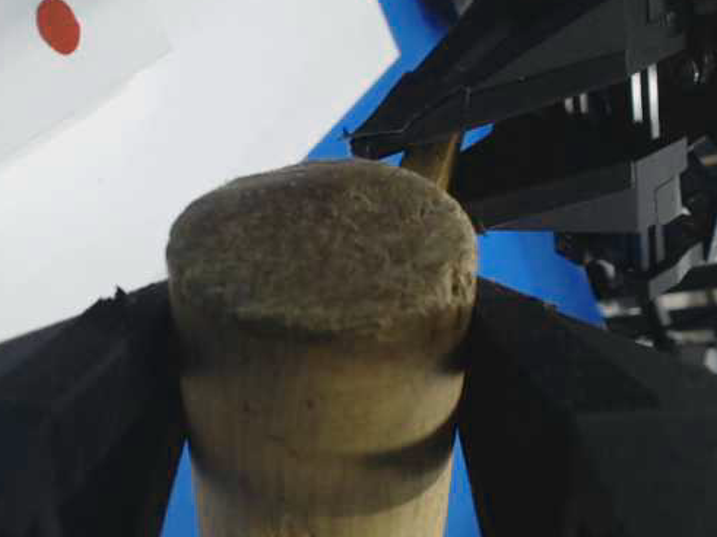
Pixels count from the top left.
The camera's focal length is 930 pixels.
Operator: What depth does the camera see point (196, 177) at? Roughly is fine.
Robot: 0.40 m, roughly.
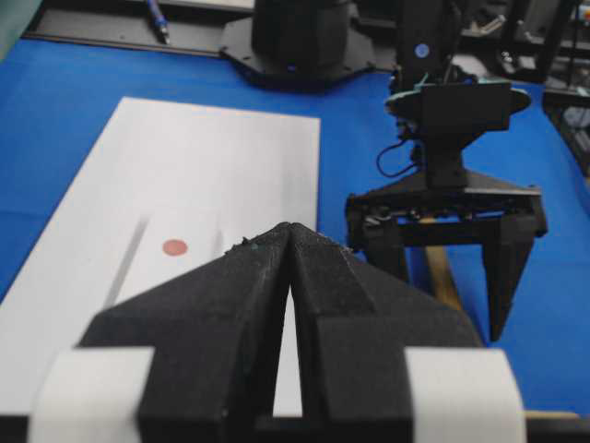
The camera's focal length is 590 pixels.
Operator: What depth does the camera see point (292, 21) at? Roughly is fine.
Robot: 0.72 m, roughly.
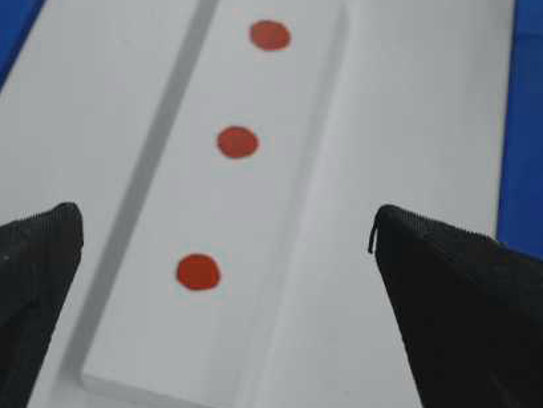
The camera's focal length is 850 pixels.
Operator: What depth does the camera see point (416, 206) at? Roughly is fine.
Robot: 0.37 m, roughly.
